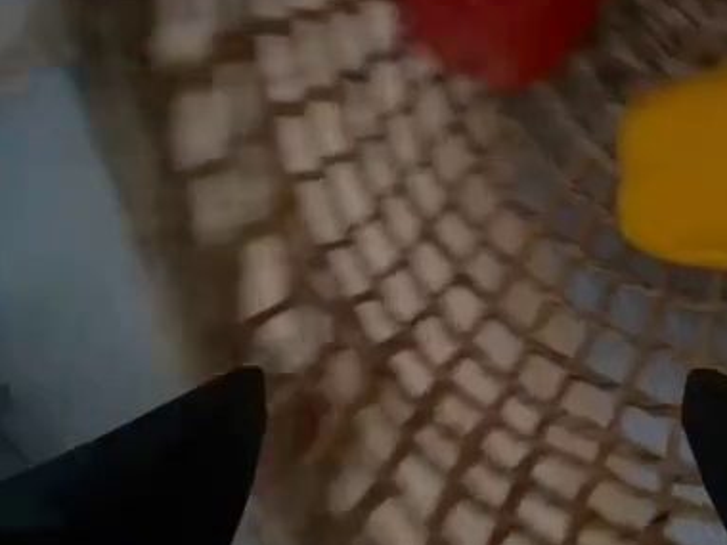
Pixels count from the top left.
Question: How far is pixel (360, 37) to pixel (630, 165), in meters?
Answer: ~0.121 meters

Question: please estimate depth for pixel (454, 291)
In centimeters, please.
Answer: ~28.5 centimeters

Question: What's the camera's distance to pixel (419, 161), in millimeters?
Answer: ~291 millimeters

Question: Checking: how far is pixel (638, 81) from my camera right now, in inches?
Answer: ~10.0 inches

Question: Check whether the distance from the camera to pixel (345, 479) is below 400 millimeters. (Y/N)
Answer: Y

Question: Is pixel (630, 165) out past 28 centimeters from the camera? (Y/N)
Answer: N

